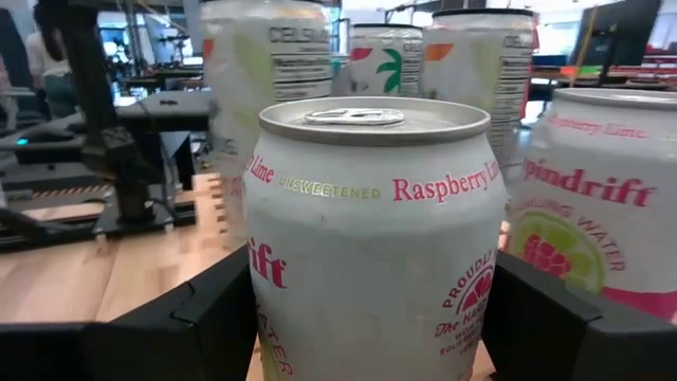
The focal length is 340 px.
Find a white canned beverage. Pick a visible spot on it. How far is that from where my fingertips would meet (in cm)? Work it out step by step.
Where the fingertips would meet: pixel (369, 251), depth ≈ 10.9 cm
White canned beverage: pixel (374, 191), depth ≈ 6.1 cm
Ahead = object depth - fingertip depth = 6.1 - 10.9 = -4.8 cm
Right of the fingertips ≈ -0.4 cm
Down from the fingertips ≈ -1.9 cm
Straight-line distance = √(ahead² + right² + down²) = √((-4.8)² + (-0.4)² + (-1.9)²) = 5.2 cm
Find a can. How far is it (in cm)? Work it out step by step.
Pixel: (478, 40)
Edges: (421, 81), (526, 89)
Size in pixels = √((526 - 421)² + (89 - 81)²) = 105 px
True size ≈ 5.5 cm
Distance from the camera = focal length × true size / size in pixels = 340 × 5.5 / 105 = 17.8 cm
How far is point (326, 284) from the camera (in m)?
0.07
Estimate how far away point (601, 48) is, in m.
2.22
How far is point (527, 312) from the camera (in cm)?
7.2
